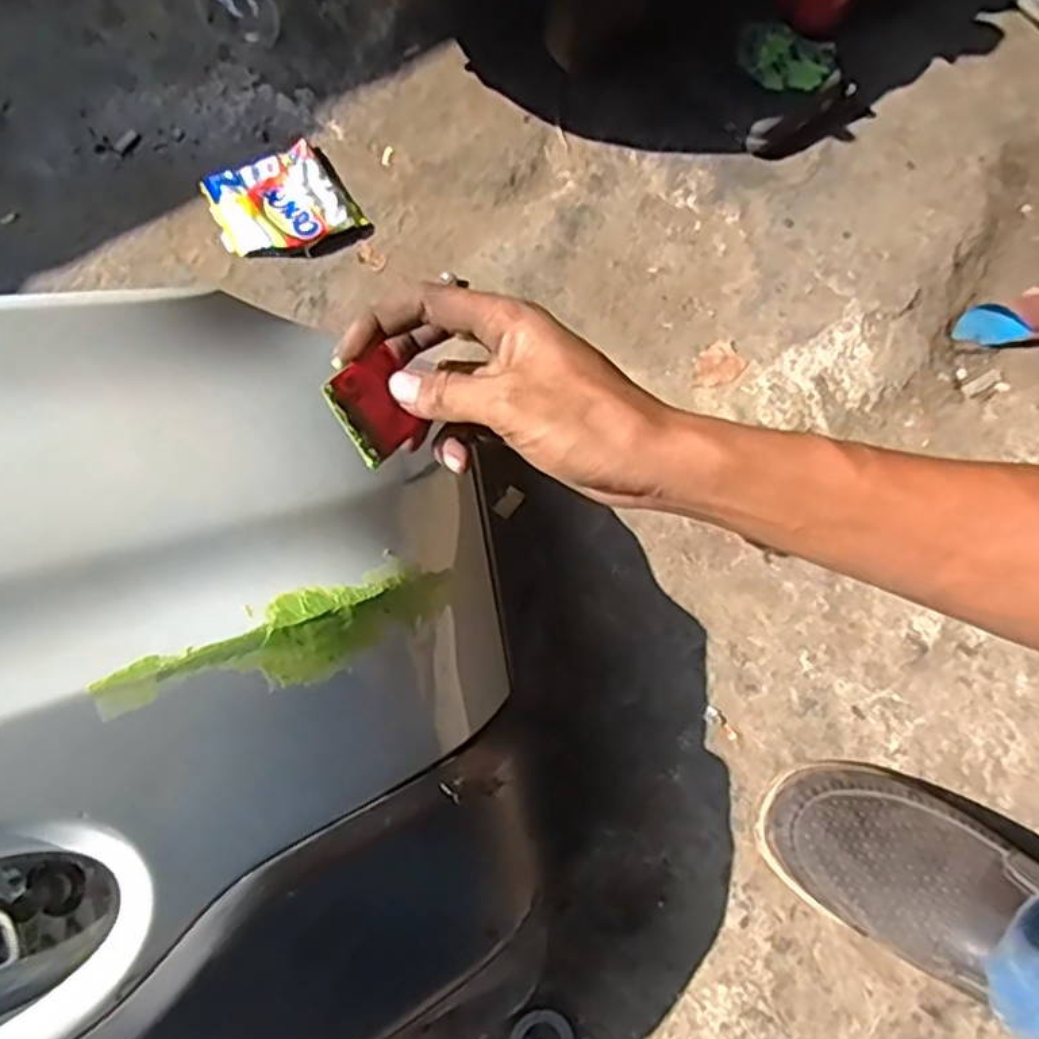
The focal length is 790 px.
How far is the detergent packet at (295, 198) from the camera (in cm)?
70.4
